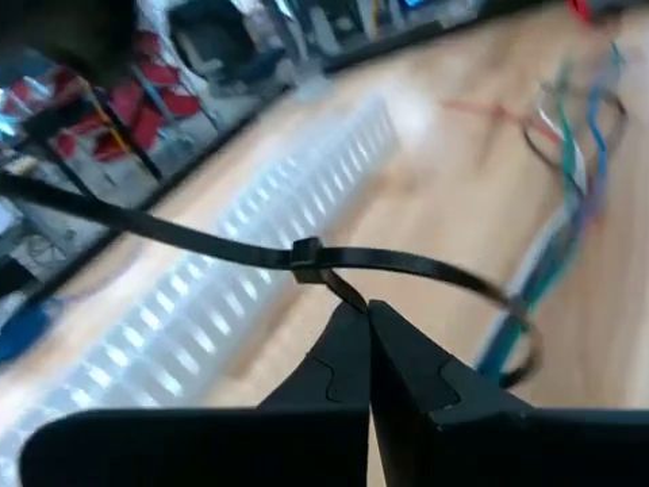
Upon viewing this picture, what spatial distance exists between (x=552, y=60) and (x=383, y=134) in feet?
0.540

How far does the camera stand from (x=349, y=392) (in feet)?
0.202

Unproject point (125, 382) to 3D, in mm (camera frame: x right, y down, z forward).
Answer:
(-97, 67, 212)

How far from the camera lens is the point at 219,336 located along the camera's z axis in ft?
0.830

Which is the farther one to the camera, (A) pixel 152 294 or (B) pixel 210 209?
(B) pixel 210 209

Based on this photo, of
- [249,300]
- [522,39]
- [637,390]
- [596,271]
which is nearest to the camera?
[637,390]

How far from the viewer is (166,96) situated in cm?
342.3

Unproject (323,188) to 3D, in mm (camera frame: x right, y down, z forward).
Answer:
(0, -40, 323)

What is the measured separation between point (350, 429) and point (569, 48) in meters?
0.453

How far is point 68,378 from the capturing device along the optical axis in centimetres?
23.8

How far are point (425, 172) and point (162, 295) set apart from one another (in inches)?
8.00

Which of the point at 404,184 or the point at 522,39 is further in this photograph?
the point at 522,39

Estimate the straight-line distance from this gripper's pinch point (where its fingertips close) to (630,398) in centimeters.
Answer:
10.2

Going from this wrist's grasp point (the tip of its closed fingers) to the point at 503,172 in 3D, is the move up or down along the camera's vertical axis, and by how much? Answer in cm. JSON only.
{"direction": "up", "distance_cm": 6.6}

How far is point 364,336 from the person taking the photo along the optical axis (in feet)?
0.274

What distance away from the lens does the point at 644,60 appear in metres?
0.310

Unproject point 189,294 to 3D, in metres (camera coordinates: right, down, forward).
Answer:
(-0.074, 0.028, 0.242)

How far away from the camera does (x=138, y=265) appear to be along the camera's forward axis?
446mm

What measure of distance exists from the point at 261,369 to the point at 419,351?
177 mm

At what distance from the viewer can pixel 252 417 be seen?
0.035 metres

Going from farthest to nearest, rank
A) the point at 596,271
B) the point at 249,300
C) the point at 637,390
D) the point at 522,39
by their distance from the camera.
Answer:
the point at 522,39 → the point at 249,300 → the point at 596,271 → the point at 637,390

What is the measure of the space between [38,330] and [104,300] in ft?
0.252

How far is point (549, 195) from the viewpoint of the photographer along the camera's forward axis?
24.3 cm

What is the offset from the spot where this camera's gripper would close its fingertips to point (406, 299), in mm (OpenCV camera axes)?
(32, 9, 121)

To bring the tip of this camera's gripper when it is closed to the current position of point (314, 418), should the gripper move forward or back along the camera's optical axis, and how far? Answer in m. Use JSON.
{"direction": "back", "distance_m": 0.075}

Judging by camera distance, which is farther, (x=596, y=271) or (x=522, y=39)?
(x=522, y=39)

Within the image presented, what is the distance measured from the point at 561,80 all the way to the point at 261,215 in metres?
0.262
